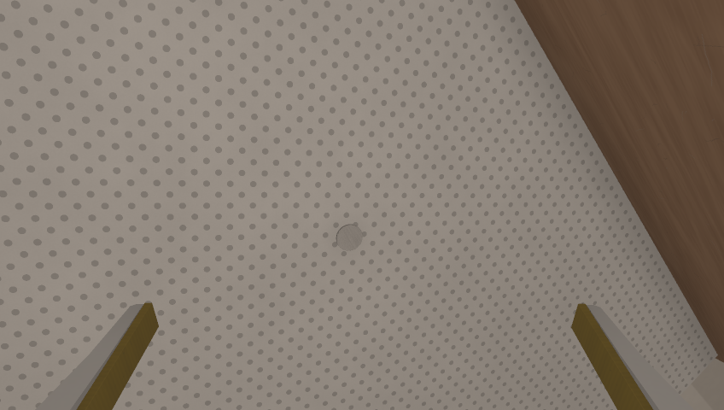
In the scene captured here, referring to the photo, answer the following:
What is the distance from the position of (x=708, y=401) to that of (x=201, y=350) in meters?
2.455

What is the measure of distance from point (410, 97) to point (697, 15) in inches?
6.02

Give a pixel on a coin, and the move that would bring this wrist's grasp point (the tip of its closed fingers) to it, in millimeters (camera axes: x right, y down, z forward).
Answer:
[349, 237], offset (-9, -3, 203)

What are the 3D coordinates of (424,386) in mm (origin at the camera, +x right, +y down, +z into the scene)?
(49, 143, 356)

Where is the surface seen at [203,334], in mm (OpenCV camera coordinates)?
(-102, 83, 291)

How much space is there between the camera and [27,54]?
0.228 meters

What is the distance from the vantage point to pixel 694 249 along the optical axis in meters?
0.357

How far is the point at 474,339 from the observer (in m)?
0.361

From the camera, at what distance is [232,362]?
301 millimetres

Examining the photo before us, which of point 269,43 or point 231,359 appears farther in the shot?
point 231,359

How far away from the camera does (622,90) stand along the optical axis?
288 mm

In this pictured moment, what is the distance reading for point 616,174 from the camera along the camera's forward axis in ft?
1.193

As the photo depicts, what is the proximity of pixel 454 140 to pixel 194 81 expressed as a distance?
0.171 metres

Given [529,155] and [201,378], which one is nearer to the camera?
[201,378]

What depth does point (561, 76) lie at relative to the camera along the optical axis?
0.325 metres

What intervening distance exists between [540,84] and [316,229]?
19.1 centimetres

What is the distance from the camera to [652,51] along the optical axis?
0.811 feet

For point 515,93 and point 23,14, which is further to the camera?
point 515,93
